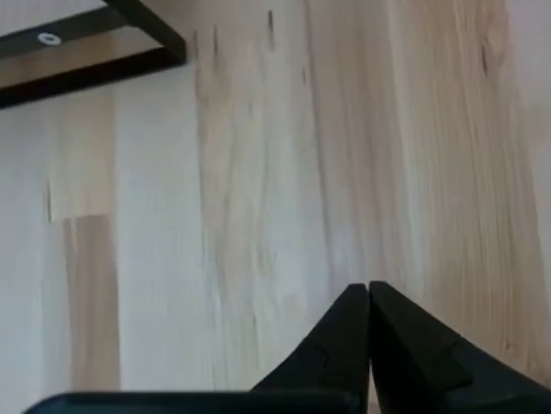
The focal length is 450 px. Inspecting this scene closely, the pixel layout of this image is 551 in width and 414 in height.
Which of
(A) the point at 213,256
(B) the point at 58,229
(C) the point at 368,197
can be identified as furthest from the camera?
(B) the point at 58,229

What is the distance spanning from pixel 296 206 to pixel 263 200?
0.01 meters

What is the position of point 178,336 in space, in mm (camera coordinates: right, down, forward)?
(-41, 56, 197)

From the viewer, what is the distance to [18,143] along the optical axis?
24.6 cm

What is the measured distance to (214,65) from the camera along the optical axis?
209mm

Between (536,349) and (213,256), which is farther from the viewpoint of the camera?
(213,256)

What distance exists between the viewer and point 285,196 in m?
0.19

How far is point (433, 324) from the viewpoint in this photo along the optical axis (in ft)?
0.25

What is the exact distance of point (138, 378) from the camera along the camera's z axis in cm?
20.1

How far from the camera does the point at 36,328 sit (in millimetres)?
225

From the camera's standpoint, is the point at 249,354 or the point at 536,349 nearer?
the point at 536,349

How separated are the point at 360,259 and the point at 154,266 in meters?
0.09

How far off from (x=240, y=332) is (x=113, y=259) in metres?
0.07

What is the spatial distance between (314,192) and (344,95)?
0.137ft

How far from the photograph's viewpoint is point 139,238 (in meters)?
0.21

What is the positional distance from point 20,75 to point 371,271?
0.21 meters

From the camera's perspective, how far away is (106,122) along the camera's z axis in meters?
0.23

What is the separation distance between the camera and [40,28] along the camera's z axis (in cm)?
18.7

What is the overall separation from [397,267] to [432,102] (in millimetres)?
65

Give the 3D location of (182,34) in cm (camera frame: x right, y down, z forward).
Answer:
(-4.3, -8.0, 21.8)

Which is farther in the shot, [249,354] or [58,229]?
[58,229]

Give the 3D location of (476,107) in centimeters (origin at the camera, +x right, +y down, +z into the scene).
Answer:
(7.6, -3.8, 16.4)

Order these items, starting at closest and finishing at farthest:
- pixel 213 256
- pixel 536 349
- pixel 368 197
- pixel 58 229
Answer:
pixel 536 349 < pixel 368 197 < pixel 213 256 < pixel 58 229
